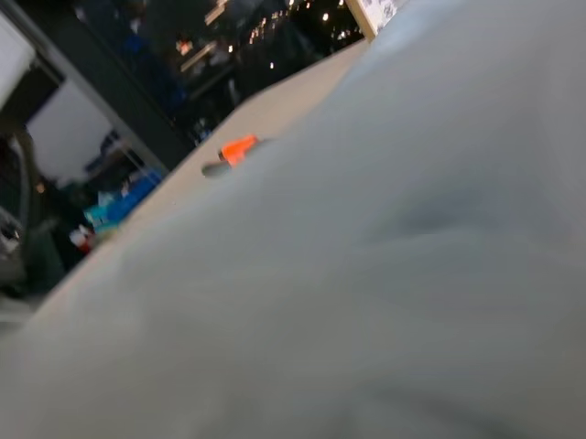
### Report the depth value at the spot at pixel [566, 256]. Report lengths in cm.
around 11.4 cm

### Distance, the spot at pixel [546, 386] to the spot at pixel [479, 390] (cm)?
around 1.6 cm

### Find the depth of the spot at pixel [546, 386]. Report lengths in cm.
around 9.2 cm

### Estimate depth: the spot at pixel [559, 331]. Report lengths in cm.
around 10.0 cm

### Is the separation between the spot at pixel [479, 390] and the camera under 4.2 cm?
no

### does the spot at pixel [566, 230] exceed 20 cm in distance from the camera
no

